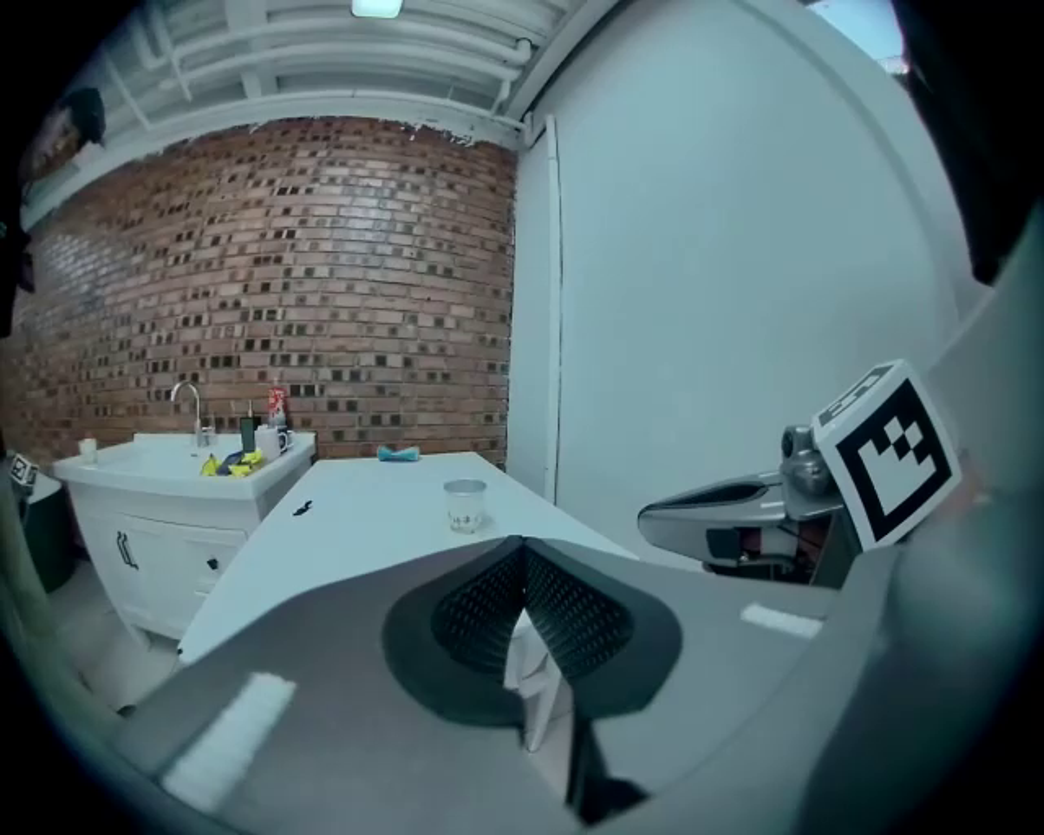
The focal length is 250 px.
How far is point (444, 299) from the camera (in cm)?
98.1
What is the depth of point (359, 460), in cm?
75.9
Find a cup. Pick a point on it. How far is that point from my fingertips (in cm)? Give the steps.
Where the fingertips would meet: pixel (538, 529), depth ≈ 11.0 cm
Cup: pixel (465, 494), depth ≈ 37.6 cm
Ahead = object depth − fingertip depth = 37.6 − 11.0 = 26.6 cm
Right of the fingertips ≈ -9.7 cm
Down from the fingertips ≈ 7.1 cm
Distance = √(ahead² + right² + down²) = √(26.6² + (-9.7)² + 7.1²) = 29.2 cm
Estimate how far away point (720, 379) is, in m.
0.373
